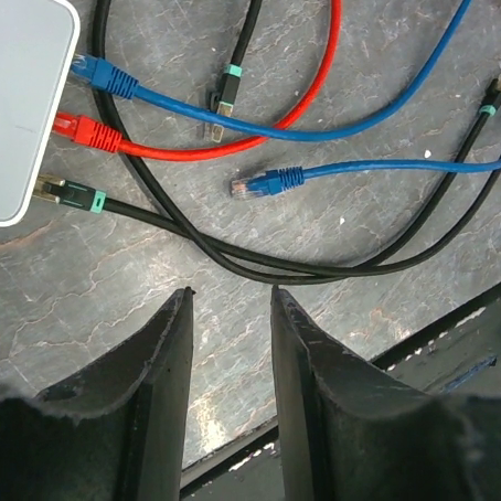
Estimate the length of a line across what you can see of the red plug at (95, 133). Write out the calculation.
Real size ≈ 3.1 cm
Opposite edges: (54, 123), (121, 140)
Size in pixels = sqrt((121 - 54)^2 + (140 - 123)^2) = 69 px
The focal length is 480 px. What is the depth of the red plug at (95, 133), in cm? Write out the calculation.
Distance = focal length * real size / size in pixels = 480 * 3.1 / 69 = 21.6 cm
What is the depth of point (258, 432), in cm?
34.4
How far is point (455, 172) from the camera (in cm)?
38.9
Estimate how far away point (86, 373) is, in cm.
8.2
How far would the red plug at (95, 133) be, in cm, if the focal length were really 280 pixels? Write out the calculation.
Distance = focal length * real size / size in pixels = 280 * 3.1 / 69 = 12.6 cm
